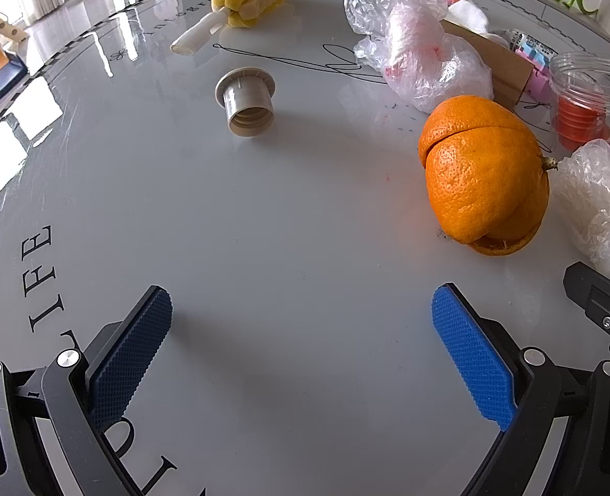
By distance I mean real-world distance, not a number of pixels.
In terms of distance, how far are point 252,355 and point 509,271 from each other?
4.65 inches

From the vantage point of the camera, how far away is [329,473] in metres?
0.09

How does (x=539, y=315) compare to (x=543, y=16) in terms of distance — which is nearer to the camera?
(x=539, y=315)

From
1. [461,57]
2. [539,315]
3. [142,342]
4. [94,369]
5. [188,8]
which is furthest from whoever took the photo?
[188,8]

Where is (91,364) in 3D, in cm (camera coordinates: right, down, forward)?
(-5.5, 3.3, 6.6)

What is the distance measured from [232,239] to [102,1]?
317.0cm

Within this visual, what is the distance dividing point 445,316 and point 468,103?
8.9 cm

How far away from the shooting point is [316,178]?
14.9 cm

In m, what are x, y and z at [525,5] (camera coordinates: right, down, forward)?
(0.827, -0.846, 0.693)

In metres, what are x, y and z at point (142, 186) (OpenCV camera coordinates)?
(-0.083, -0.030, 0.146)

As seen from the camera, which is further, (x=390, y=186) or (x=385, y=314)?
(x=390, y=186)

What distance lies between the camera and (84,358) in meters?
0.07

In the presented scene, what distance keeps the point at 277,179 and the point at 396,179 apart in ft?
0.19

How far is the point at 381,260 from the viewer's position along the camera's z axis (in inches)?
5.11

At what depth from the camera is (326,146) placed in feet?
0.52

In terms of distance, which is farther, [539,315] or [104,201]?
[104,201]

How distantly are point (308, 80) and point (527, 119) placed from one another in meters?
0.17

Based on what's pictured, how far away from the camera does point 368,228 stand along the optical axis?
0.449 ft

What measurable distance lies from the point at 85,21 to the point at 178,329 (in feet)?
8.98

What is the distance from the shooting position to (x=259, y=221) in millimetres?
138

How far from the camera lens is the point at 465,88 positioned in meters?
0.14

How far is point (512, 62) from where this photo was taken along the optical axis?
0.496ft

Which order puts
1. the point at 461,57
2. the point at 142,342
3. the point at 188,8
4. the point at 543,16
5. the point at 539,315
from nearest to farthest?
the point at 142,342, the point at 539,315, the point at 461,57, the point at 188,8, the point at 543,16
